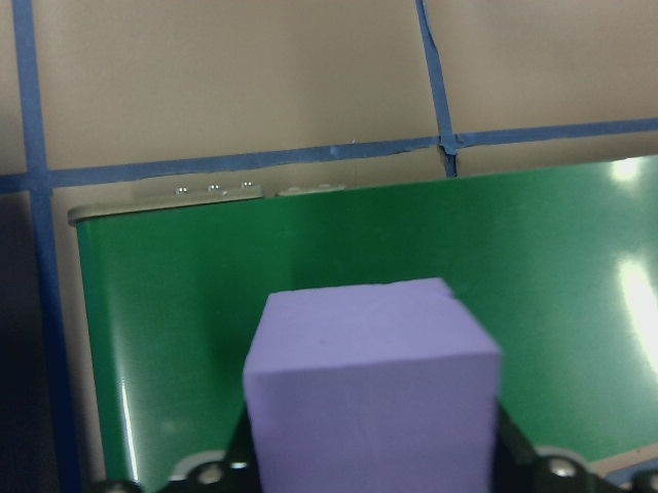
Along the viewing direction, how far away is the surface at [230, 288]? 202 millimeters
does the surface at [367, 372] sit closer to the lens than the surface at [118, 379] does yes
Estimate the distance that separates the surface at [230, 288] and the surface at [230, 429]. 58 millimeters
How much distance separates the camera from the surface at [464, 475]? 119 millimeters
